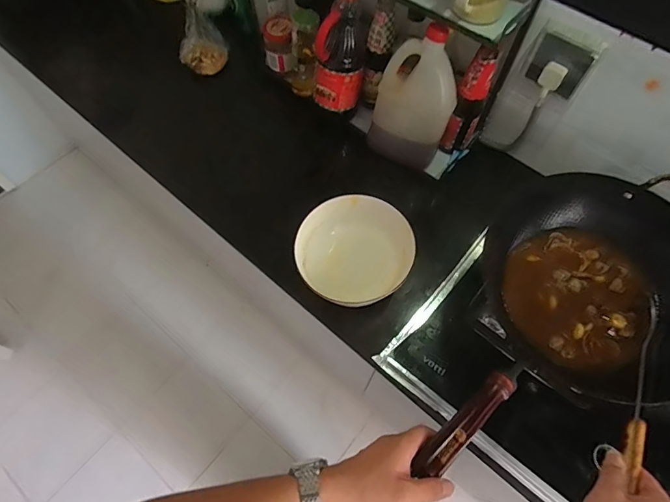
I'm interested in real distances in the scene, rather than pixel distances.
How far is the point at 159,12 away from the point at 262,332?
3.841ft

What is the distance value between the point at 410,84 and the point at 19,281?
1.669 metres

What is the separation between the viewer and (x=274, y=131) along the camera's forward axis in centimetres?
110.9

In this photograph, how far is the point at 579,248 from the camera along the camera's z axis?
0.681 metres

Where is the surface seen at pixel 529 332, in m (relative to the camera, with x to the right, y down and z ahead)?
(0.291, 0.122, 0.624)

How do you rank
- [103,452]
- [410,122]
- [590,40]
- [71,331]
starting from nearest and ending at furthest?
[590,40]
[410,122]
[103,452]
[71,331]

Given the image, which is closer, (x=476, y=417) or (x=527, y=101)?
(x=476, y=417)

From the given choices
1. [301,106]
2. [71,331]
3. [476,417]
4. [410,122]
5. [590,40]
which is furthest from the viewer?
[71,331]

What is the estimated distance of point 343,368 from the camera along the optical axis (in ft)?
4.546

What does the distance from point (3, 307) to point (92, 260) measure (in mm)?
428

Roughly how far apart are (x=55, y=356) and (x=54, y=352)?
0.055 feet

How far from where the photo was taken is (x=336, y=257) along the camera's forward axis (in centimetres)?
76.8

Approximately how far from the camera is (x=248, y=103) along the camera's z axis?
1.110 meters

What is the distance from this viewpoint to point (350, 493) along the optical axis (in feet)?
1.308

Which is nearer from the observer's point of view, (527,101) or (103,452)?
(527,101)

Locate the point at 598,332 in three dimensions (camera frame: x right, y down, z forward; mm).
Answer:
(392, 122, 620)

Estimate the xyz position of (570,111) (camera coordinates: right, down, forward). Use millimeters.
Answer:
(404, -239, 713)

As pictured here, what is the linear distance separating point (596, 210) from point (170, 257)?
2148 millimetres

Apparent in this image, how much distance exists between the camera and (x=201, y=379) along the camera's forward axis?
56.23 inches

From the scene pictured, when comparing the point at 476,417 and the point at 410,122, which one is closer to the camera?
the point at 476,417

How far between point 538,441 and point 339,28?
83.8cm

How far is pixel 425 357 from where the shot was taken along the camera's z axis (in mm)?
701

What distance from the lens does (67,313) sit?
1.631 metres
